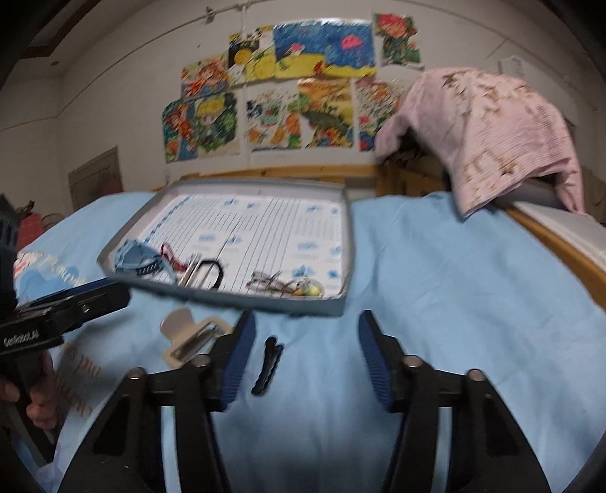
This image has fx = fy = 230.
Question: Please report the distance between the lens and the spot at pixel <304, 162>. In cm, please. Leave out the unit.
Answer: 108.9

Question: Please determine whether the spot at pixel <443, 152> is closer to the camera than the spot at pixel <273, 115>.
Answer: Yes.

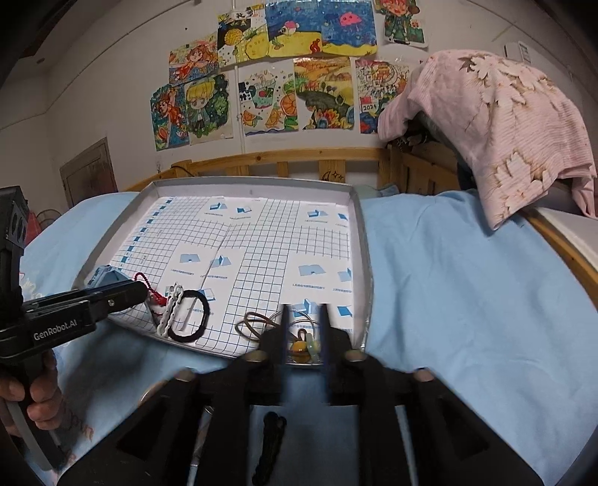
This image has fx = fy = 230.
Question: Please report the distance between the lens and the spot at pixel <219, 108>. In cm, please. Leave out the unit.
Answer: 90.6

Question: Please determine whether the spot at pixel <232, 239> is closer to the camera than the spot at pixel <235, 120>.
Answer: Yes.

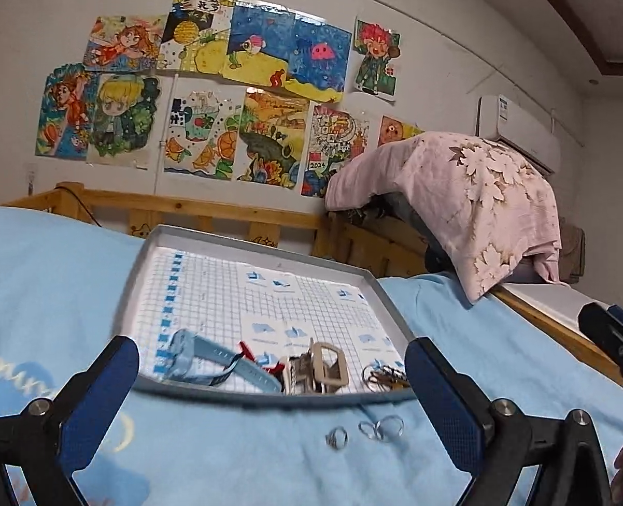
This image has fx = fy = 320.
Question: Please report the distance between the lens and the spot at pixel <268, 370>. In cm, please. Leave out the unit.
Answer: 30.1

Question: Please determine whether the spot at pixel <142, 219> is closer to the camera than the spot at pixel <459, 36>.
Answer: Yes.

